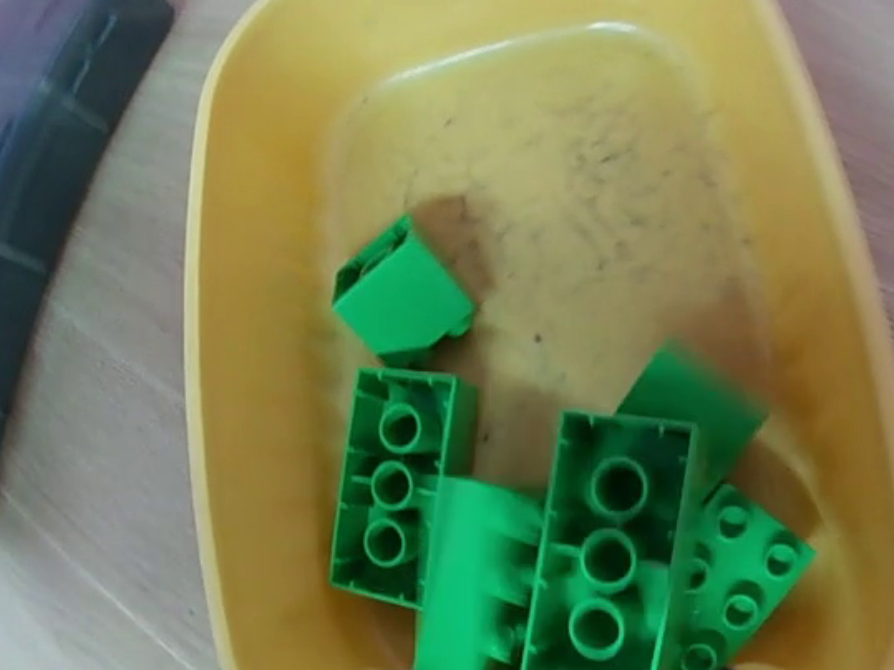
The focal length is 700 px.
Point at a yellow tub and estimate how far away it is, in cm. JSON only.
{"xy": [556, 70], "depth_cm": 22.7}
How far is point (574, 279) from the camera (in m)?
0.212
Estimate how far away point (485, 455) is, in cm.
20.7
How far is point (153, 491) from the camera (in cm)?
23.1
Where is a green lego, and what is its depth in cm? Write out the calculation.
Location: (395, 294)
Edge pixels: (362, 251), (434, 345)
Span in pixels = √((434 − 362)² + (345 − 251)²) = 118 px
Real span ≈ 3.5 cm
Distance = focal length × real span / span in pixels = 700 × 3.5 / 118 = 20.8 cm
